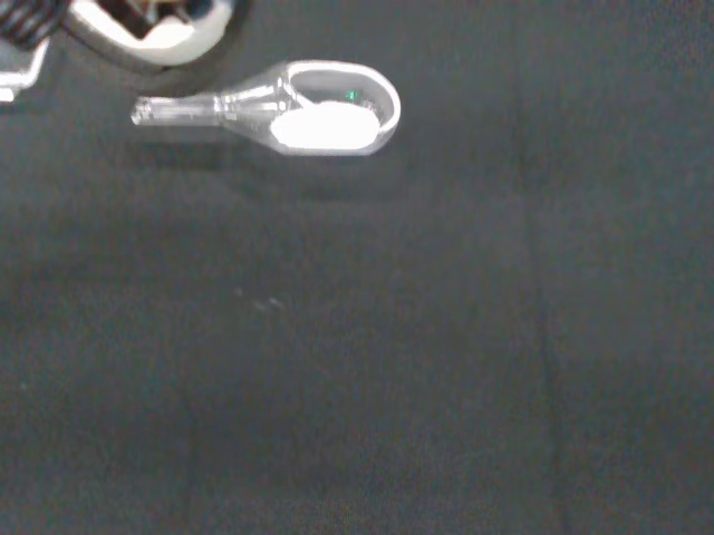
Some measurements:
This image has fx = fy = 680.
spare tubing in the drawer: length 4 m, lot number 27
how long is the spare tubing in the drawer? 4 m
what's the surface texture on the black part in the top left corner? It has a ribbed texture.
Which one is farther, camera-wise: the spot at pixel (29, 192) or the spot at pixel (696, 429)? the spot at pixel (29, 192)
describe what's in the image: A clear glass piece with a narrow neck and a rounded open end lies on a dark, creased surface, with parts of other equipment at the top left.
depth from camera for the weighing funnel at (302, 112)
Report lengths in mm. A rough figure will do. 273 mm
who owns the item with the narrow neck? can't tell from the photo
What's the straight distance from the spot at pixel (311, 513) over to the weighing funnel at (302, 112) (mm)? A rough figure will do. 151 mm
